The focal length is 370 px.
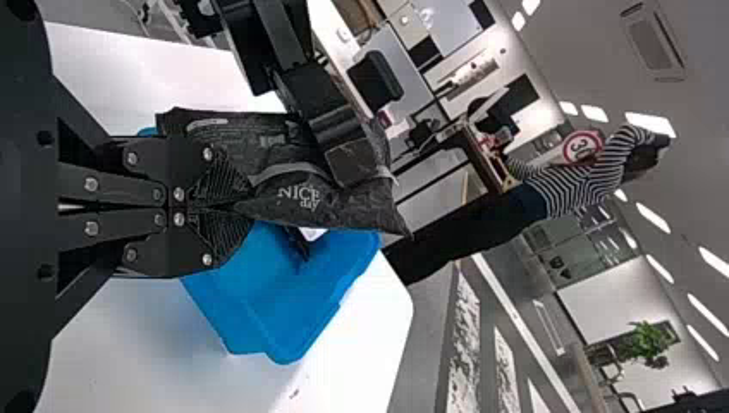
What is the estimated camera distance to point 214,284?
0.320 m

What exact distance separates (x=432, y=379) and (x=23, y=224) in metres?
2.573

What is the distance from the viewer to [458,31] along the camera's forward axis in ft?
21.324

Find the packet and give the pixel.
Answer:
(282,176)

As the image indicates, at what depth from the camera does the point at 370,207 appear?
0.212 metres

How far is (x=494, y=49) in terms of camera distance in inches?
260.43

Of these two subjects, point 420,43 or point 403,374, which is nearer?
point 403,374

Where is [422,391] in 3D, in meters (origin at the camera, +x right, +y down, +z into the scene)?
(0.306, 1.105, 2.199)

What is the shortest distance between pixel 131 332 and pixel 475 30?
7.204 meters

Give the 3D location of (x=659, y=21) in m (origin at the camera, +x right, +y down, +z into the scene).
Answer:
(2.480, -1.573, 3.179)

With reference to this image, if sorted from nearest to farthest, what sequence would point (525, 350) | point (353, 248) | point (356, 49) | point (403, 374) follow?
1. point (353, 248)
2. point (356, 49)
3. point (403, 374)
4. point (525, 350)

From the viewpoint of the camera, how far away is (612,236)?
6.796 meters

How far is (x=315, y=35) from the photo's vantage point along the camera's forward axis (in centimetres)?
145.9

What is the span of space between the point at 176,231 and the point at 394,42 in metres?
1.546

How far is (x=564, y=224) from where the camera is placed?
6.947 metres

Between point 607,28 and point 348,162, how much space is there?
16.205 ft

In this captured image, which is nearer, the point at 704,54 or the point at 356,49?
the point at 356,49

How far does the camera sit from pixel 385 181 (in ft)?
0.709
